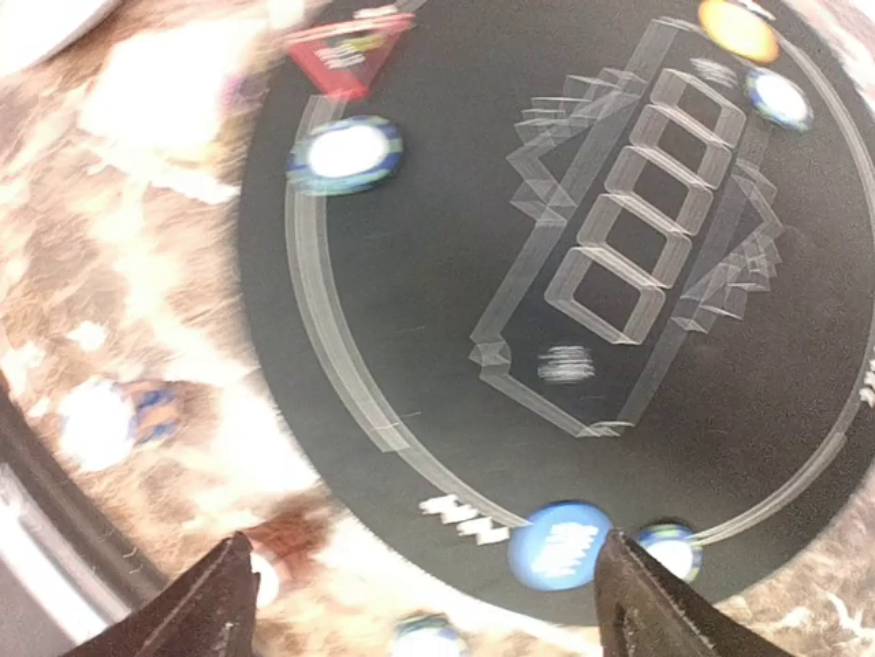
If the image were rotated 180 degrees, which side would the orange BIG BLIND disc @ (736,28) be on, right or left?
left
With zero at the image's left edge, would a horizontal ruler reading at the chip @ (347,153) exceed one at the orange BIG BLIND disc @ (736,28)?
no
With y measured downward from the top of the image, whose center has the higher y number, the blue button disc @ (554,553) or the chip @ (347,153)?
the blue button disc
